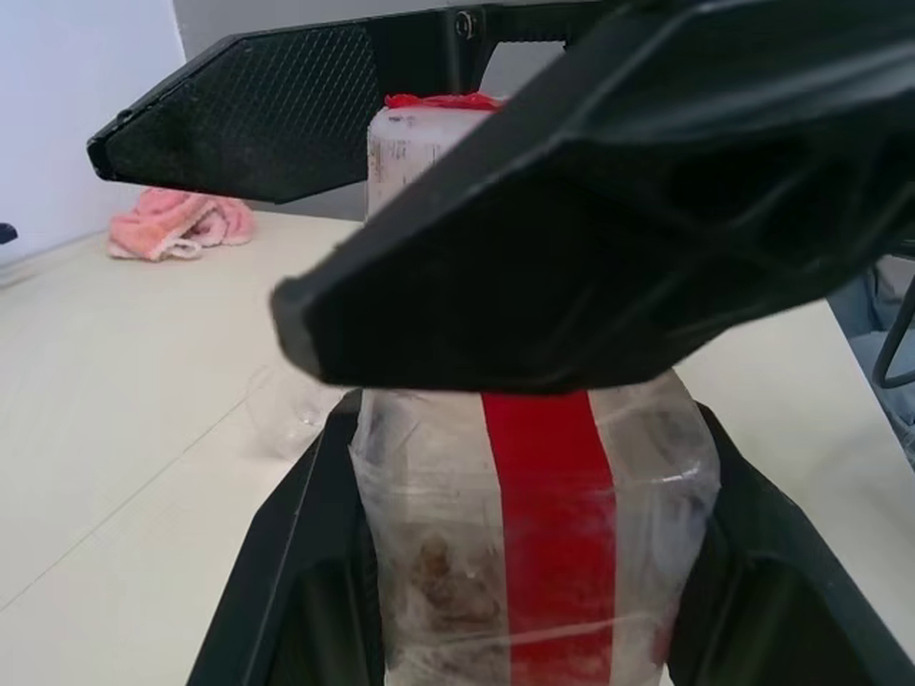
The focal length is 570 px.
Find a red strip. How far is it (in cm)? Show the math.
Pixel: (551, 529)
Endpoints: (505, 544), (615, 532)
Size in pixels = √((615 - 505)² + (544 - 532)²) = 111 px
Real size ≈ 1.2 cm
Depth = focal length · real size / size in pixels = 570 · 1.2 / 111 = 6.2 cm
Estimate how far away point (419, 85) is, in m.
0.108
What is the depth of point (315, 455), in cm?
7.1
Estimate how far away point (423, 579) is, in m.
0.061
